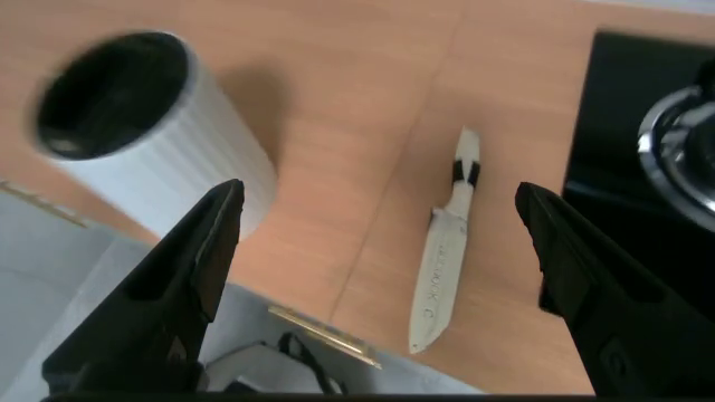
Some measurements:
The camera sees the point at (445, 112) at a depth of 50 centimeters.
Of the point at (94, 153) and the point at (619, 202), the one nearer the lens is the point at (94, 153).
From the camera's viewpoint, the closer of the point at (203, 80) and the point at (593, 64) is the point at (203, 80).
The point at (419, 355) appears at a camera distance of 37 centimeters.
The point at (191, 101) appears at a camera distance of 30 centimeters.
